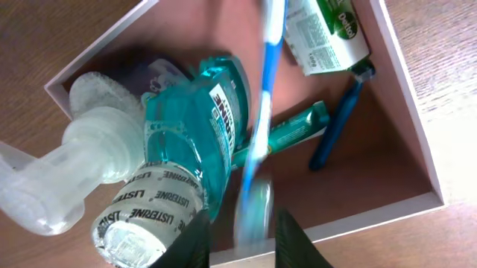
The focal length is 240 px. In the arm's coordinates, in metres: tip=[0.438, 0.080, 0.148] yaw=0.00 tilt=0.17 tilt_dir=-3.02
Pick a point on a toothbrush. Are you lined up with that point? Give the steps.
Toothbrush: at (262, 112)
Going straight down, the gripper lands at: (263, 102)
Gap right in the image ≈ 0.000 m
Gap up in the image ≈ -0.009 m
Image right, in the arm's axes = (cos(yaw), sin(yaw)) = (cos(0.00), sin(0.00)) = (1.000, 0.000)
Image up, in the arm's axes = (-sin(yaw), cos(yaw)) = (0.000, 1.000)
Move = gap right · image right + gap up · image up = 0.000 · (1.000, 0.000) + (-0.009) · (0.000, 1.000) = (0.000, -0.009) m
New position = tip + move = (0.438, 0.080) + (0.000, -0.009) = (0.438, 0.071) m
Length of the move = √(0.000² + (-0.009)²) = 0.009 m
Lined up (within 0.02 m)? 0.009 < 0.02, so yes
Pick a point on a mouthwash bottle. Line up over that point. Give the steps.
Mouthwash bottle: at (185, 141)
Going straight down, the gripper lands at: (263, 102)
Gap right in the image ≈ -0.025 m
Gap up in the image ≈ 0.024 m (measured parallel to the ground, though from here the point appears below the landing spot)
Image right, in the arm's axes = (cos(yaw), sin(yaw)) = (cos(0.00), sin(0.00)) = (1.000, 0.000)
Image up, in the arm's axes = (-sin(yaw), cos(yaw)) = (0.000, 1.000)
Move = gap right · image right + gap up · image up = -0.025 · (1.000, 0.000) + 0.024 · (0.000, 1.000) = (-0.025, 0.024) m
New position = tip + move = (0.438, 0.080) + (-0.025, 0.024) = (0.413, 0.104) m
Length of the move = √((-0.025)² + 0.024²) = 0.035 m
Lined up before the move (within 0.02 m)? 0.035 ≥ 0.02, so no
